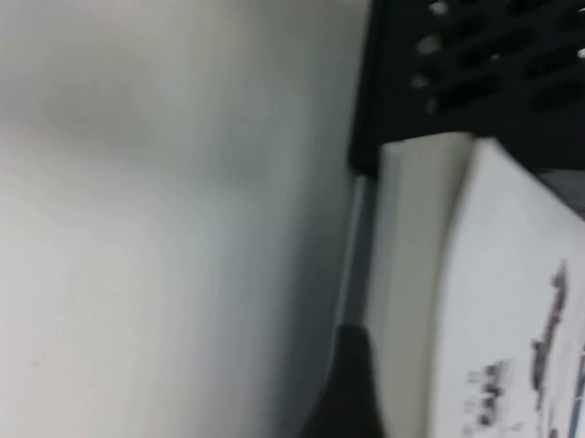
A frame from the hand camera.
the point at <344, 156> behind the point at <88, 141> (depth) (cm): 10.6
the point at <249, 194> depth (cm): 23.5
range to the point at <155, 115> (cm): 19.7
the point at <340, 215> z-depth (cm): 27.6
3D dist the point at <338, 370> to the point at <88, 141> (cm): 12.3
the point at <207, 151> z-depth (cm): 21.6
